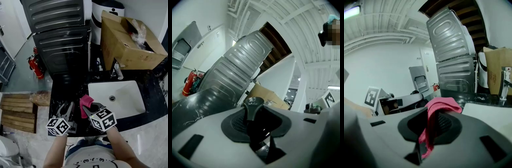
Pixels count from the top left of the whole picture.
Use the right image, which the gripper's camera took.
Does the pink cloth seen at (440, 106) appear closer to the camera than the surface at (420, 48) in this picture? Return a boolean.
True

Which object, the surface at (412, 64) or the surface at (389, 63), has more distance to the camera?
The surface at (412, 64).

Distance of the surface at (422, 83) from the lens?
6.8 feet.

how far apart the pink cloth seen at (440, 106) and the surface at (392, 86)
6.4 feet.

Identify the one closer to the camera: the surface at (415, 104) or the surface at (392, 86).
The surface at (415, 104).

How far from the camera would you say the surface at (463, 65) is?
1.5 feet.

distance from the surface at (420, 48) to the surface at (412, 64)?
3.3 feet.

